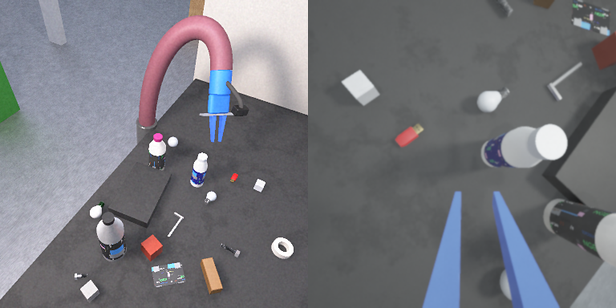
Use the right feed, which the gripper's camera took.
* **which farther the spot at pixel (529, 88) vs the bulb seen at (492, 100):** the spot at pixel (529, 88)
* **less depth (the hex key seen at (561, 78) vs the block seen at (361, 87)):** the block
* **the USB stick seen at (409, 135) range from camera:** 9.9 inches
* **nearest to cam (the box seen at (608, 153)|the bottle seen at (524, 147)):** the bottle
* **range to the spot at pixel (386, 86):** 10.2 inches
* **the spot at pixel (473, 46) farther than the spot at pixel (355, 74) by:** 2.4 inches
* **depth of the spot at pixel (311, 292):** 8.8 inches
